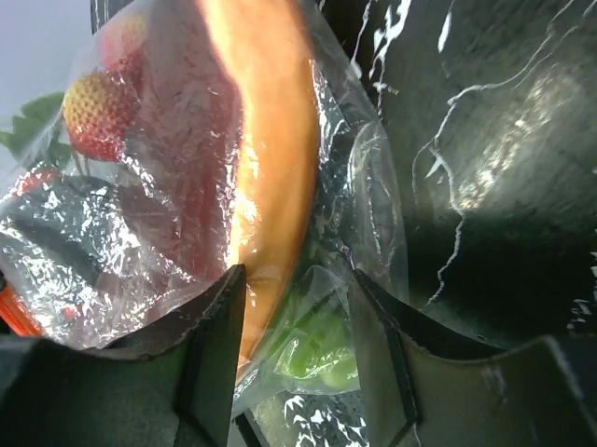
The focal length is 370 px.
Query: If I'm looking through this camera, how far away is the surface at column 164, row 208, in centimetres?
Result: 20.1 cm
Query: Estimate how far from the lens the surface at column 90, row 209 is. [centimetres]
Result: 21.8 cm
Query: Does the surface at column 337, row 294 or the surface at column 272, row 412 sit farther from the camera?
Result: the surface at column 272, row 412
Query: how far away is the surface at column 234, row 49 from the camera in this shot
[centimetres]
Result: 14.5 cm
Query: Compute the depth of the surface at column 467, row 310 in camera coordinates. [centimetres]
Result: 12.6 cm
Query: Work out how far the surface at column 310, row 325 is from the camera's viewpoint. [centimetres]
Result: 17.6 cm
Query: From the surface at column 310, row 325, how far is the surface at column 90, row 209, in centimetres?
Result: 14.9 cm
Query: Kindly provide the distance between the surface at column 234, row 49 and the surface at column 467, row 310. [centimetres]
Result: 13.2 cm
